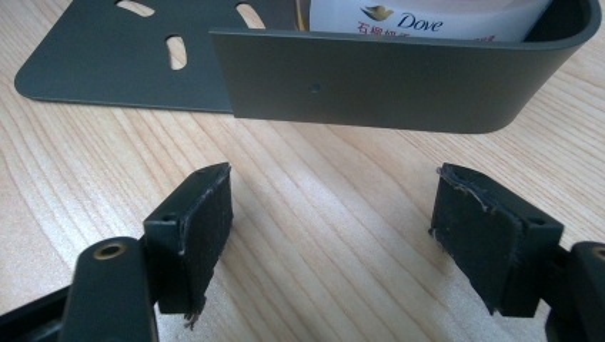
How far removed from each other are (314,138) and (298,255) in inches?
1.82

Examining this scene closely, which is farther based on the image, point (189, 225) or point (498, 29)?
point (498, 29)

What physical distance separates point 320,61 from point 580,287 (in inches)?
3.23

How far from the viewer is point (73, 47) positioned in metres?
0.14

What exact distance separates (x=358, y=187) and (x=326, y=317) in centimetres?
4.5

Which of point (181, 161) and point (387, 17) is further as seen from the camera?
point (181, 161)

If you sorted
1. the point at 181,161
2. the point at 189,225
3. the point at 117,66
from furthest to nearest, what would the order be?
the point at 117,66 > the point at 181,161 > the point at 189,225

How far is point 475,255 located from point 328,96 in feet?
0.23

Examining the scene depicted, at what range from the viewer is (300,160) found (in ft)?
0.39

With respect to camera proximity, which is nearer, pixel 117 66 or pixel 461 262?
pixel 461 262

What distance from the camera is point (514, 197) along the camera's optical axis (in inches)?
2.66

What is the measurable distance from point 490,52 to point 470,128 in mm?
38

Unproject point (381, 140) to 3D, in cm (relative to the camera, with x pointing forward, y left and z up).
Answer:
(12.2, -3.1, 1.2)

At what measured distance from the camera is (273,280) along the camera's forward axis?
97mm

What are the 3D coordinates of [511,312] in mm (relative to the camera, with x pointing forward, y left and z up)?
(62, -42, -29)

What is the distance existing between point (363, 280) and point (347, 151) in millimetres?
47

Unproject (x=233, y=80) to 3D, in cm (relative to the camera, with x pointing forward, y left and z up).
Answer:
(10.8, 2.4, 3.1)

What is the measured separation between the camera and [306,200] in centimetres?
11.0

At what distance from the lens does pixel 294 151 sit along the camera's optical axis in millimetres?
120

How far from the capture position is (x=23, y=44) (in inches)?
5.82

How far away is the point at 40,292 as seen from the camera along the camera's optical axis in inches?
3.71

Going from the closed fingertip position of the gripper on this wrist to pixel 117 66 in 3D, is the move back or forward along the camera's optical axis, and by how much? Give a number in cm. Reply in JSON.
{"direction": "forward", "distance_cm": 2.7}

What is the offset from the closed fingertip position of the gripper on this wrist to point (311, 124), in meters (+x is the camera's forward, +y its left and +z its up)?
(0.014, 0.005, 0.025)

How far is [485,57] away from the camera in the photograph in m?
0.09

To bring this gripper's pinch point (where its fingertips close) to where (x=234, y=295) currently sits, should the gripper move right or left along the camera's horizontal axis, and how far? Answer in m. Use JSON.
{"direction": "left", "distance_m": 0.029}

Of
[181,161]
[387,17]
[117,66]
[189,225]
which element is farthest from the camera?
[117,66]

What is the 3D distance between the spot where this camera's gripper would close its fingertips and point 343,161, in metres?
0.01
